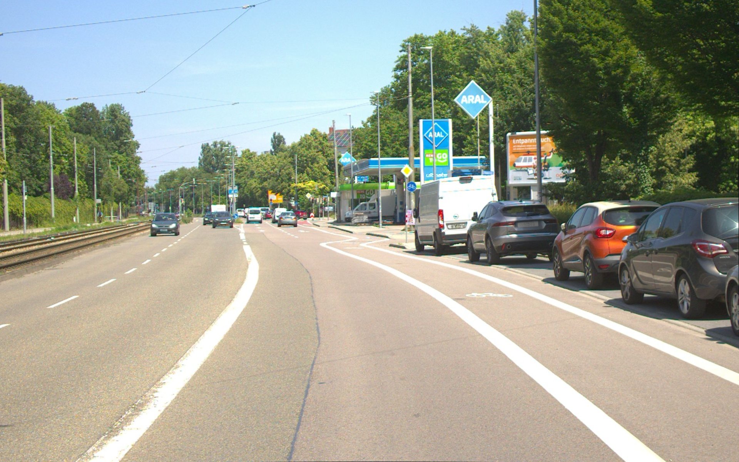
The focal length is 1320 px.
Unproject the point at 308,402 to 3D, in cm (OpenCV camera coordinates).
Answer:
(-46, 136, 1031)

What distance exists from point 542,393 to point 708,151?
60058 mm

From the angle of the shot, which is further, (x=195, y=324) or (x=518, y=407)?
(x=195, y=324)

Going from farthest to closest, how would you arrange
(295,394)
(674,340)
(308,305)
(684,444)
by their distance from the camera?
(308,305) > (674,340) > (295,394) > (684,444)

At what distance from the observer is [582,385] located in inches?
456

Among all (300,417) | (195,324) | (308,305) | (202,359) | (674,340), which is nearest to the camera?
(300,417)

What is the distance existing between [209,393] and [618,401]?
10.9 feet

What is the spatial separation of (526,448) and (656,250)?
11482 millimetres

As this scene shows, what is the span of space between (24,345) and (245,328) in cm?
268

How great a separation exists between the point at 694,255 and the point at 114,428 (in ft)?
35.6

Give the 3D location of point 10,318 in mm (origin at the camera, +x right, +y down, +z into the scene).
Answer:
(-5227, 1343, 19338)

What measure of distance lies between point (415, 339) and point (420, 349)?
91 cm

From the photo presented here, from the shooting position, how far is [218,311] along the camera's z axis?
19054mm

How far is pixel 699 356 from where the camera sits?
14.3 m

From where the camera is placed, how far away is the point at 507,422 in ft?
30.8

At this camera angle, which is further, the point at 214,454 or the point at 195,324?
the point at 195,324

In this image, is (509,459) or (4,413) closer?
(509,459)

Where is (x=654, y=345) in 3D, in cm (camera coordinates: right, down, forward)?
(331, 136, 1517)

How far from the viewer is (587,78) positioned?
3716cm

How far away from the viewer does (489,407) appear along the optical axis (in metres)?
10.2

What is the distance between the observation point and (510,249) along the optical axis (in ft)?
109

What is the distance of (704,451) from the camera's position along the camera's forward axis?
8628 mm

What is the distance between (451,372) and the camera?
12316 millimetres
